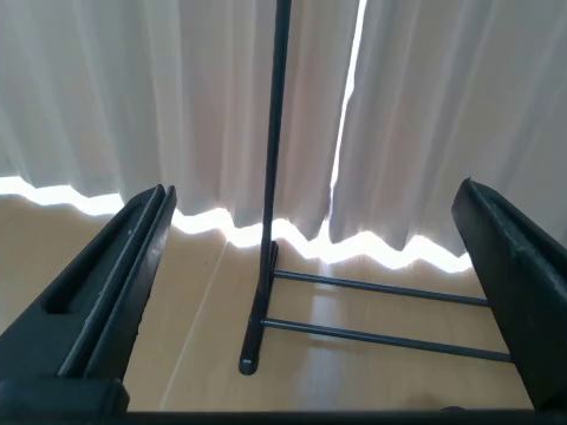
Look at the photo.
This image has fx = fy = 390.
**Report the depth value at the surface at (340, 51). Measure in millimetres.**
872 millimetres

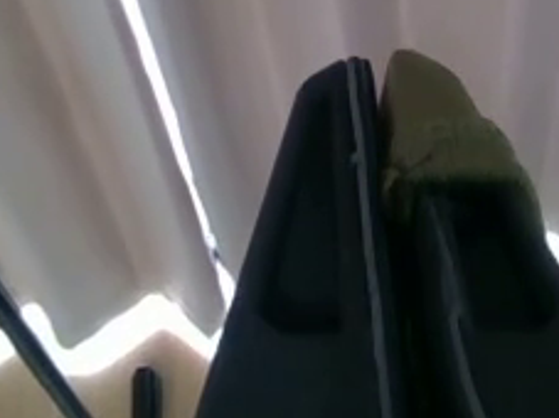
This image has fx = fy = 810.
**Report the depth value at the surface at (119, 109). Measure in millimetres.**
931 millimetres

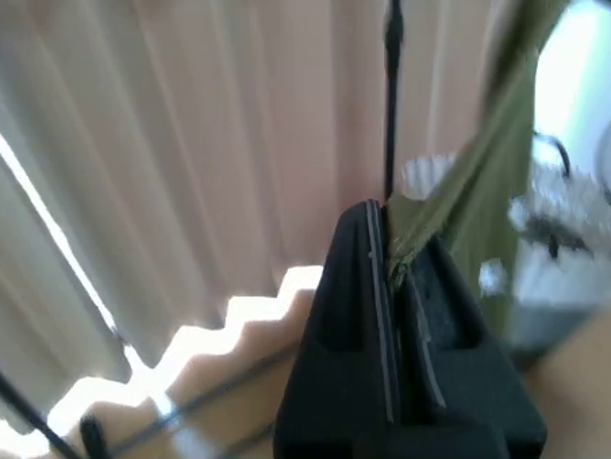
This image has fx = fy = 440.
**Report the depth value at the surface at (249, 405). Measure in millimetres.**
1100 millimetres

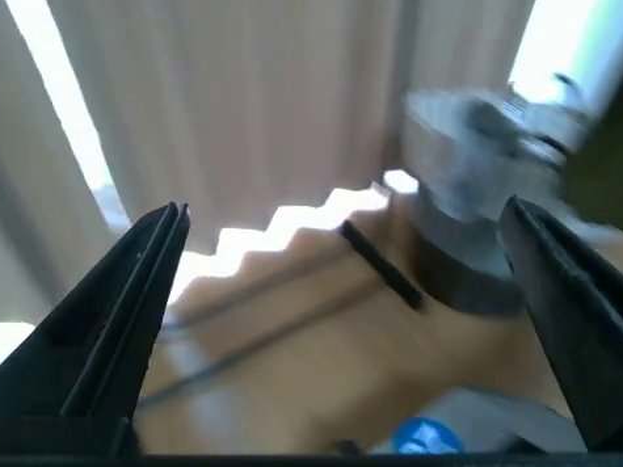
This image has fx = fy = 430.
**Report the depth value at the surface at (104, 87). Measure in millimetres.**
847 millimetres

